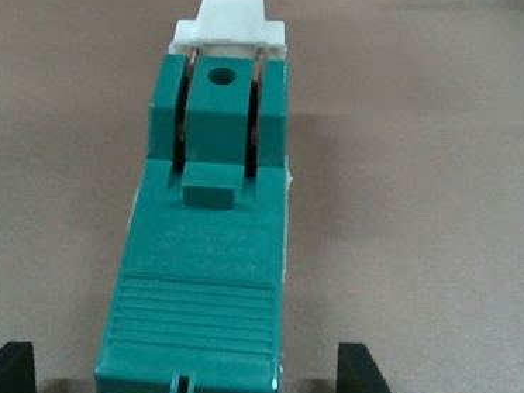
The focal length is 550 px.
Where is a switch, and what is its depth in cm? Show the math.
Pixel: (203, 250)
Edge pixels: (132, 210), (287, 217)
Size in the image = sqrt((287 - 132)^2 + (217 - 210)^2) = 155 px
Actual size: about 4.3 cm
Distance from the camera = focal length * actual size / size in the image = 550 * 4.3 / 155 = 15.3 cm
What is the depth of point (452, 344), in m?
0.16
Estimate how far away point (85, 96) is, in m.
0.24
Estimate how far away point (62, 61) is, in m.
0.26
